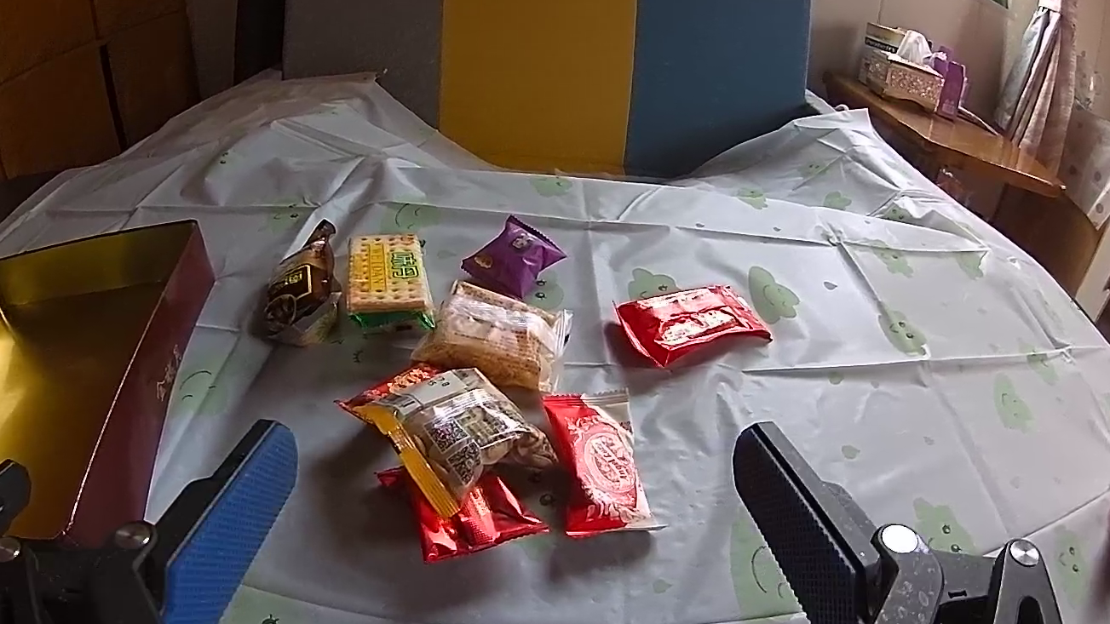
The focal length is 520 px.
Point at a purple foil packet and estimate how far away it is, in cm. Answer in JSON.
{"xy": [510, 265], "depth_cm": 36.0}
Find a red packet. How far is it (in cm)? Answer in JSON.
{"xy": [662, 327], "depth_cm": 32.6}
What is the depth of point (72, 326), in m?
0.31
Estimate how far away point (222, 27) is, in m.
1.25
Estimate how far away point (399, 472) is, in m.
0.23
